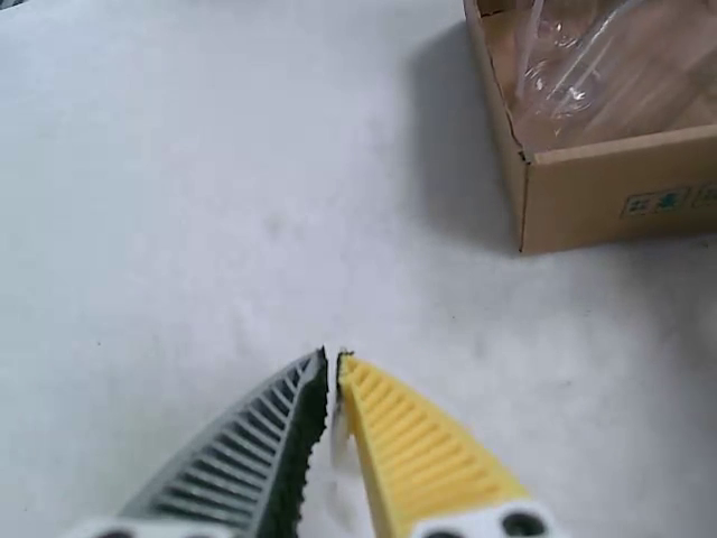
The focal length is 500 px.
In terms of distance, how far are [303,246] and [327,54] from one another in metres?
0.121

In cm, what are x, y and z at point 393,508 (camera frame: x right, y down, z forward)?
(0.6, 3.9, 8.5)

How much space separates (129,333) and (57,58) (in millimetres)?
230

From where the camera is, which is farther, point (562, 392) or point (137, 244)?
point (137, 244)

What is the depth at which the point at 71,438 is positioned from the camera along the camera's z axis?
198 millimetres

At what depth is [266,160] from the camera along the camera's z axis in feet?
0.807

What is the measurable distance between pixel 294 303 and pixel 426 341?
5.6cm

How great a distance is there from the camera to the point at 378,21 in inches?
10.87

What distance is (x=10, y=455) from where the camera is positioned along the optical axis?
7.89 inches

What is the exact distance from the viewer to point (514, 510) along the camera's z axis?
0.077 metres

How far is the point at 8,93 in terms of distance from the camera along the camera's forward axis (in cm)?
32.9

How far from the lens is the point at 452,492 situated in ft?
0.284

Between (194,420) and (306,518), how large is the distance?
57 millimetres

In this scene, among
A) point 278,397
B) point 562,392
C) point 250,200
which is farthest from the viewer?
point 250,200

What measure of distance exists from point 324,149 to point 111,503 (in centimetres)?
16.9

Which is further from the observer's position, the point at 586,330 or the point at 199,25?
the point at 199,25

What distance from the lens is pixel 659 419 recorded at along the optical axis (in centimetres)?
15.3

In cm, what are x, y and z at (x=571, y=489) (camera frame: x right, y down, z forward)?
(6.3, 6.4, 14.9)

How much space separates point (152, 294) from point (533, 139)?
0.177 meters

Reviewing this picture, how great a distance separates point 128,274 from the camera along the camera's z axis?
23.2 centimetres

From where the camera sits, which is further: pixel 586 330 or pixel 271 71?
pixel 271 71

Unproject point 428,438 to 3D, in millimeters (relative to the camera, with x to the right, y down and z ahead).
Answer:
(14, 34, 102)

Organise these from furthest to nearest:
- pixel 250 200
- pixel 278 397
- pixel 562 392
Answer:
pixel 250 200 → pixel 562 392 → pixel 278 397
